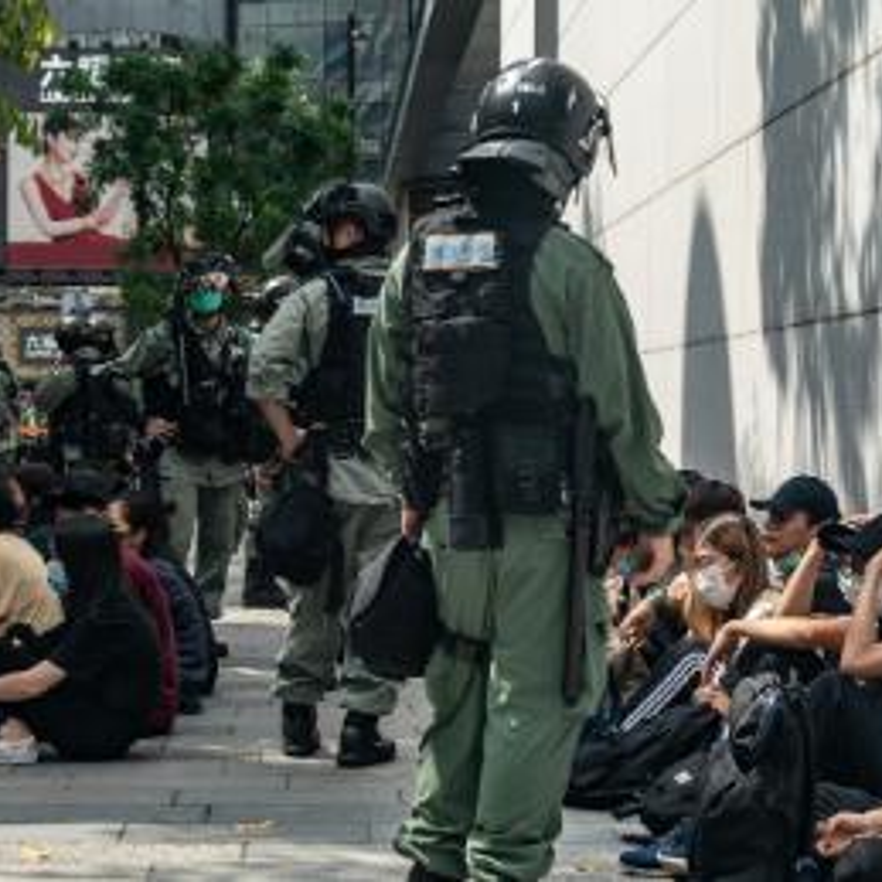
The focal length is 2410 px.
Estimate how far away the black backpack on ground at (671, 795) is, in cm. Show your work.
Edge pixels: (638, 817), (713, 747)
True span ≈ 29.8 cm
Apparent span = sqrt((713 - 638)^2 + (817 - 747)^2) = 103 px
Depth = focal length * true span / apparent span = 2410 * 29.8 / 103 = 697.3 cm
